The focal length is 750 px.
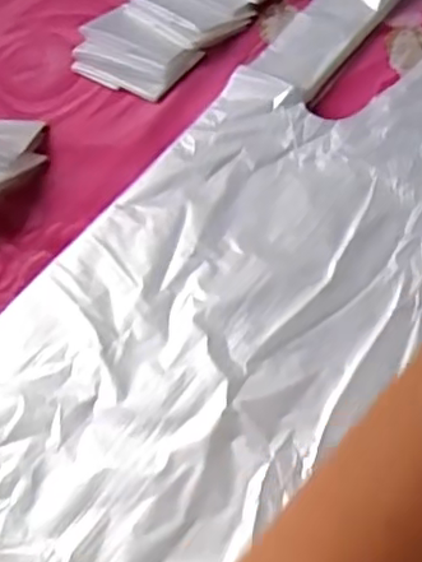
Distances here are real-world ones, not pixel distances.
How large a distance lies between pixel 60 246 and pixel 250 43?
8.61 inches

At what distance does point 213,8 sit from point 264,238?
22.2cm

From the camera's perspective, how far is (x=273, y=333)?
41.3cm

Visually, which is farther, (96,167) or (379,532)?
(96,167)

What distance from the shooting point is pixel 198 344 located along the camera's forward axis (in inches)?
16.29

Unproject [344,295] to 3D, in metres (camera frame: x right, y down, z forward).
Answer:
(0.075, 0.008, 0.423)

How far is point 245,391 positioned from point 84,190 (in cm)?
18.7

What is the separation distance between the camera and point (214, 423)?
0.387m

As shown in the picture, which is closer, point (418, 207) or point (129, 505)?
point (129, 505)

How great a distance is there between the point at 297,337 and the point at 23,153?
224mm

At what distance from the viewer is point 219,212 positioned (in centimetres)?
46.4

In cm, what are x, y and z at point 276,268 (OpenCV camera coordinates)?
(3.8, -0.8, 43.6)

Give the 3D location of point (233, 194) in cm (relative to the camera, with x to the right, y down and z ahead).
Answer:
(1.5, -5.5, 47.2)

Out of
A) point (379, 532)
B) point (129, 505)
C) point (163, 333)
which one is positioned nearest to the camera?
point (379, 532)

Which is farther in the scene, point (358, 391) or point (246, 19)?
point (246, 19)

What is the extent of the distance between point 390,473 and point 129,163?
1.026 ft

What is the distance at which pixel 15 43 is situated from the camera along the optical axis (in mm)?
596

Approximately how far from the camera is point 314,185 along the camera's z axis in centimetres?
46.9

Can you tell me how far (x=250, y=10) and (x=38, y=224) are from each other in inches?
9.43

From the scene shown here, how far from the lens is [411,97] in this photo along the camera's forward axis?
1.630 ft

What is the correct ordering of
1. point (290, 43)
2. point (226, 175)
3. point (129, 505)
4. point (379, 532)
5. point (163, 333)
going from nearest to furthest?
1. point (379, 532)
2. point (129, 505)
3. point (163, 333)
4. point (226, 175)
5. point (290, 43)

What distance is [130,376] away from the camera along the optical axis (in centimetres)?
40.9

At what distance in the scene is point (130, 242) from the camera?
0.458 meters
